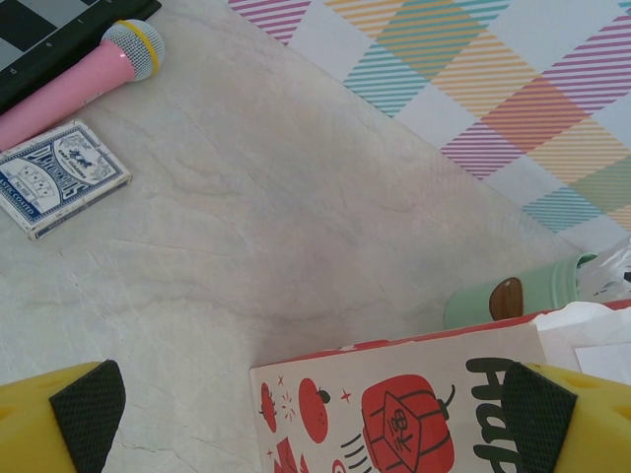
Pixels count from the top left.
For the tool tip to get to the pink microphone at x=79, y=84, move it 20 centimetres to the left, 5 centimetres up and 28 centimetres forward.
